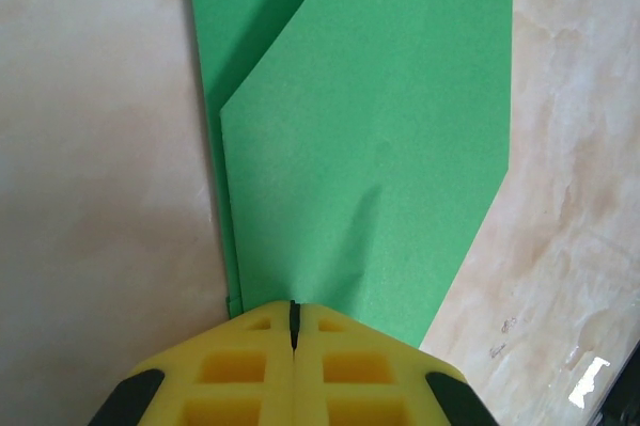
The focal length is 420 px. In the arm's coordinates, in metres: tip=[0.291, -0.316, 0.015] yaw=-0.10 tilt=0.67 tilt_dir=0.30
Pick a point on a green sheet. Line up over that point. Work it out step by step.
Green sheet: at (354, 33)
Where the gripper would land: (287, 320)
Gap right in the image ≈ 0.015 m
Gap up in the image ≈ 0.064 m
Image right, in the arm's axes = (cos(yaw), sin(yaw)) = (cos(-0.10), sin(-0.10)) = (0.995, -0.100)
Image up, in the arm's axes = (-sin(yaw), cos(yaw)) = (0.100, 0.995)
Move = gap right × image right + gap up × image up = 0.015 × (0.995, -0.100) + 0.064 × (0.100, 0.995) = (0.021, 0.062) m
New position = tip + move = (0.291, -0.316) + (0.021, 0.062) = (0.312, -0.254) m
Length of the move = √(0.021² + 0.062²) = 0.065 m
Already lined up (within 0.02 m)? 0.065 ≥ 0.02, so no
